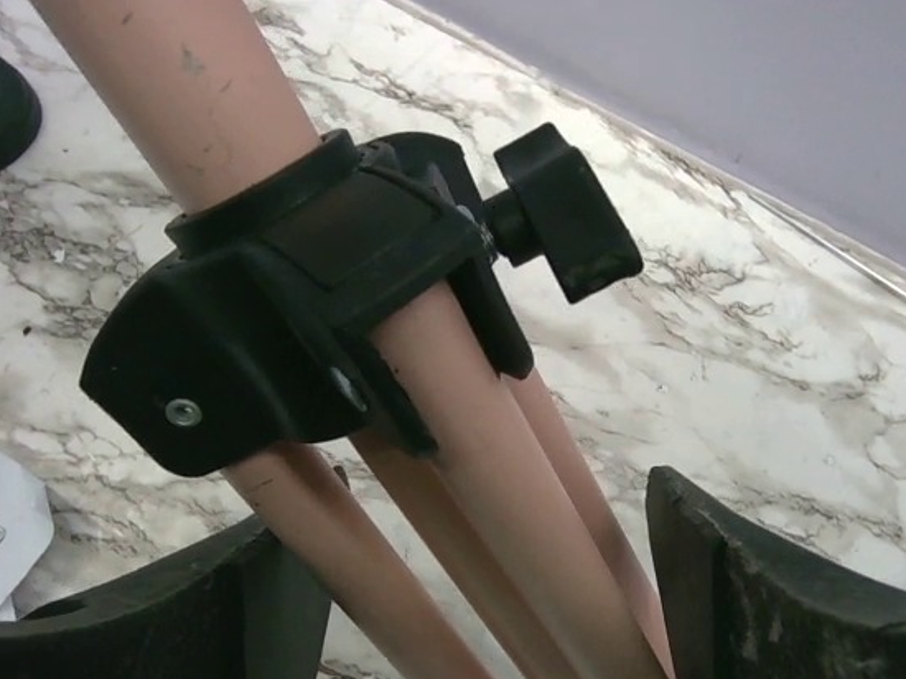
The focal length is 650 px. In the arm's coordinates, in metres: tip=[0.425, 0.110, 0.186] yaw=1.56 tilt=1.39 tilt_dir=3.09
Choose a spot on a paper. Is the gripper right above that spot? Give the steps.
Paper: pixel (22, 526)
Going straight down, the gripper lands at: (451, 623)
Offset right in the image ≈ -0.182 m
Offset up in the image ≈ 0.031 m
Image right, in the arm's axes = (cos(yaw), sin(yaw)) = (cos(1.56), sin(1.56)) = (0.011, 1.000)
Image up, in the arm's axes = (-sin(yaw), cos(yaw)) = (-1.000, 0.011)
Move = offset right × image right + offset up × image up = -0.182 × (0.011, 1.000) + 0.031 × (-1.000, 0.011) = (-0.033, -0.182) m
New position = tip + move = (0.425, 0.110) + (-0.033, -0.182) = (0.392, -0.072) m
Distance to move = √((-0.033)² + (-0.182)²) = 0.185 m
Lined up (within 0.02 m)? 0.185 ≥ 0.02, so no
